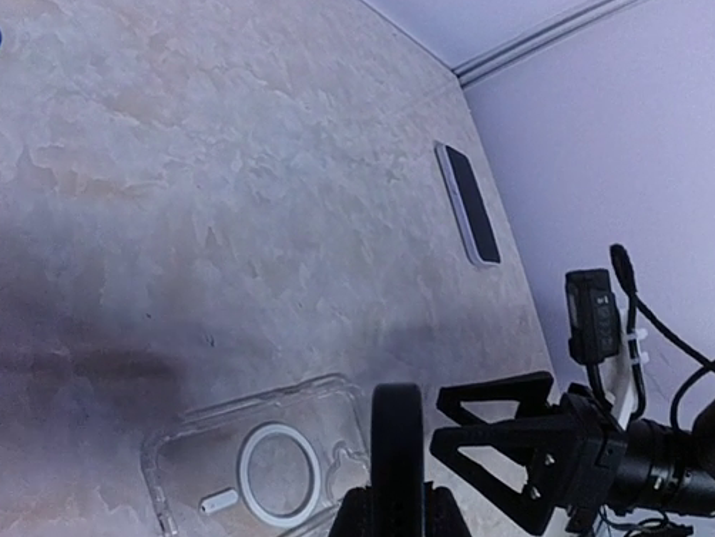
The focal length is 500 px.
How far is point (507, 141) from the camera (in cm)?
81.7
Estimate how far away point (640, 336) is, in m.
0.257
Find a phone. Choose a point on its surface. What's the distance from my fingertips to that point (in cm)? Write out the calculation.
Where the fingertips would meet: pixel (396, 507), depth ≈ 9.4 cm
Phone: pixel (472, 218), depth ≈ 57.1 cm
Ahead = object depth − fingertip depth = 57.1 − 9.4 = 47.7 cm
Right of the fingertips ≈ 9.2 cm
Down from the fingertips ≈ -9.7 cm
Distance = √(ahead² + right² + down²) = √(47.7² + 9.2² + (-9.7)²) = 49.5 cm
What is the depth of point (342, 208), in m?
0.380
